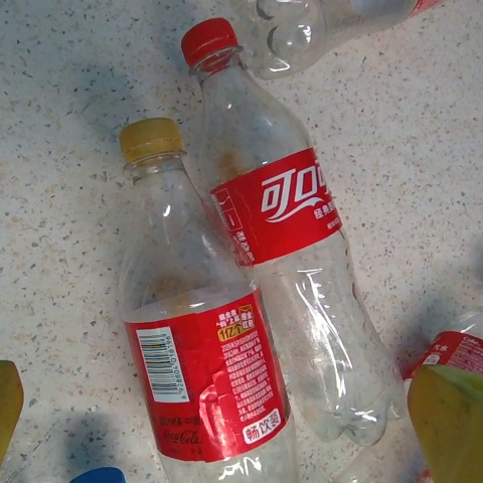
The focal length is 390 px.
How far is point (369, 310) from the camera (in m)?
0.284
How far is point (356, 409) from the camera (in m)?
0.212
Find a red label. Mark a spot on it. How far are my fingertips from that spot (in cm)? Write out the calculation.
Where the fingertips would meet: pixel (213, 384), depth: about 9.3 cm
Red label: pixel (206, 364), depth: about 16.6 cm
Ahead = object depth - fingertip depth = 16.6 - 9.3 = 7.3 cm
Right of the fingertips: about -0.2 cm
Down from the fingertips: about 1.8 cm
Straight-line distance = sqrt(ahead^2 + right^2 + down^2) = sqrt(7.3^2 + (-0.2)^2 + 1.8^2) = 7.5 cm
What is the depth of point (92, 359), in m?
0.213
